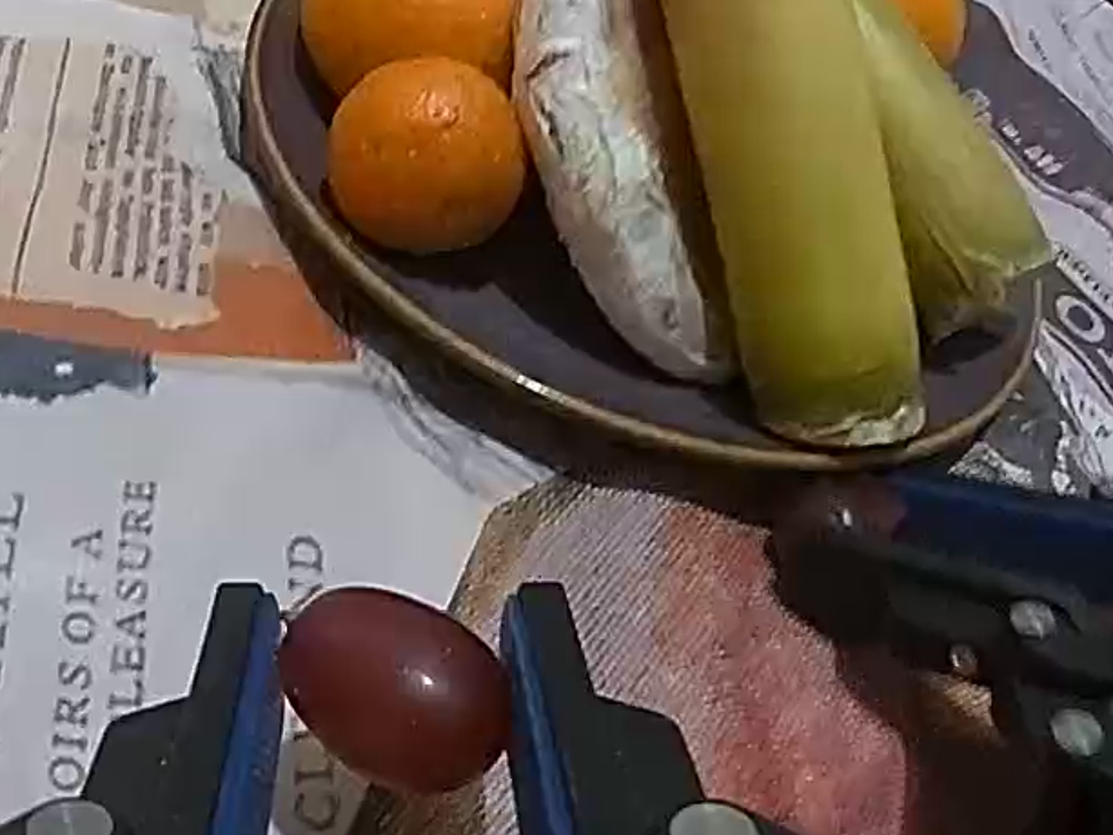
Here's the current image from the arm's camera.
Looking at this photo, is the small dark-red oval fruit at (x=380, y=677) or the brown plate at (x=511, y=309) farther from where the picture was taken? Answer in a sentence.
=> Of the two, the small dark-red oval fruit at (x=380, y=677) and the brown plate at (x=511, y=309), the farther is the brown plate.
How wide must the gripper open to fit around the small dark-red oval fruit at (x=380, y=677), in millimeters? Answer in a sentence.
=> The real width of the small dark-red oval fruit at (x=380, y=677) is roughly 26 millimeters.
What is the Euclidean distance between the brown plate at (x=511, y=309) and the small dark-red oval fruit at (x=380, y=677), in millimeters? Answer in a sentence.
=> The estimated distance from the small dark-red oval fruit at (x=380, y=677) to the brown plate at (x=511, y=309) is 114 millimeters.
